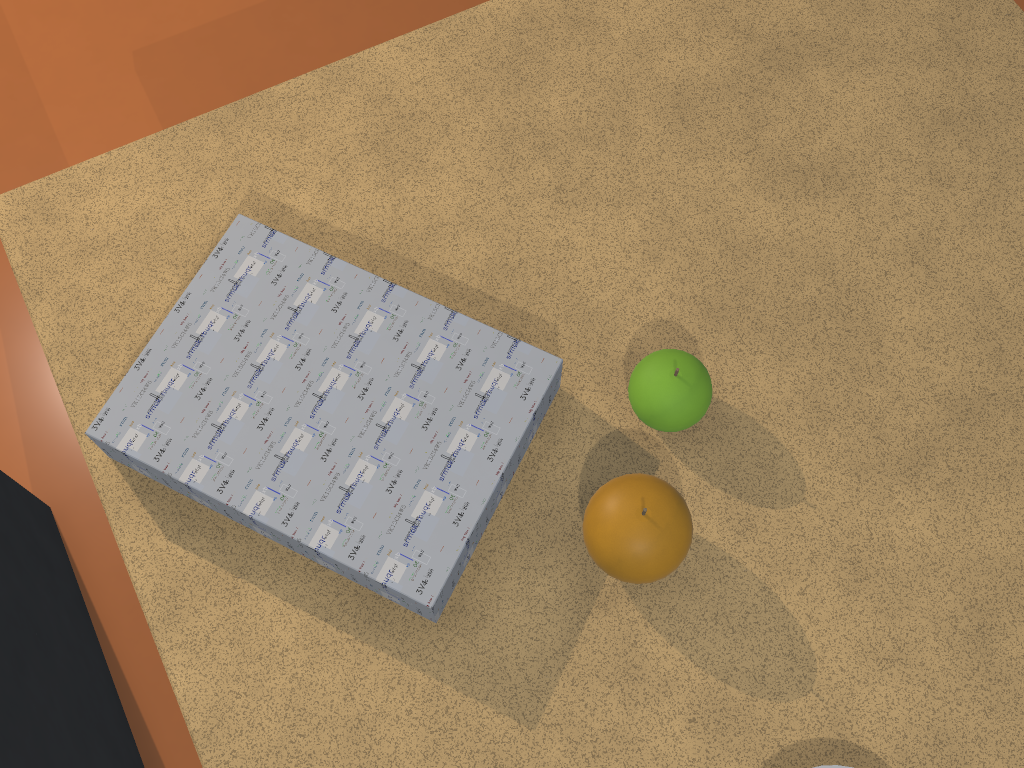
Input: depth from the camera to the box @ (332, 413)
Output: Estimated at 793 mm.
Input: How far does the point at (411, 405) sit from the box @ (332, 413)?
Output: 59 mm
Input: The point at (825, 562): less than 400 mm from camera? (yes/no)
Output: no
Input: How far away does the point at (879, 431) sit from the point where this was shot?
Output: Approximately 848 mm.
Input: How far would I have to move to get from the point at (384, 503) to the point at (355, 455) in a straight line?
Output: About 43 mm apart.
